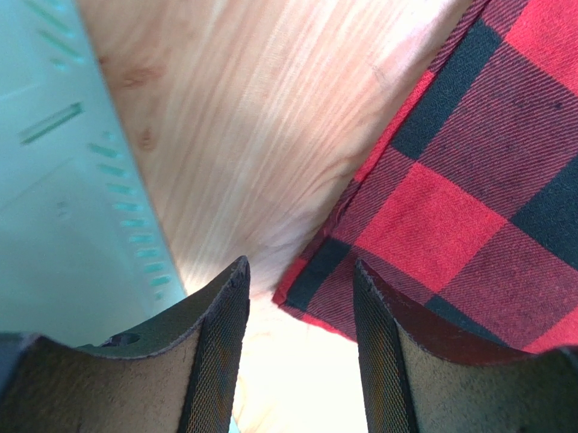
Prompt: If you stretched a string from the point at (362, 235) straight to the point at (122, 385), how long would it be?
A: 11 inches B: 7 inches C: 4 inches D: 3 inches
Response: C

Prompt: How far away does the green file rack at (2, 162) sit from the point where this was shot?
A: 1 inch B: 6 inches C: 3 inches D: 2 inches
Response: C

Prompt: From where this photo was taken, how far away is the point at (122, 385)? A rough figure will do.
Response: 2 inches.

Prompt: How far does the point at (152, 80) lie from the point of view of this shot?
A: 5 inches B: 17 inches C: 9 inches
Response: A

Prompt: Depth reading at the point at (513, 281)?
A: 12 inches B: 6 inches
Response: B

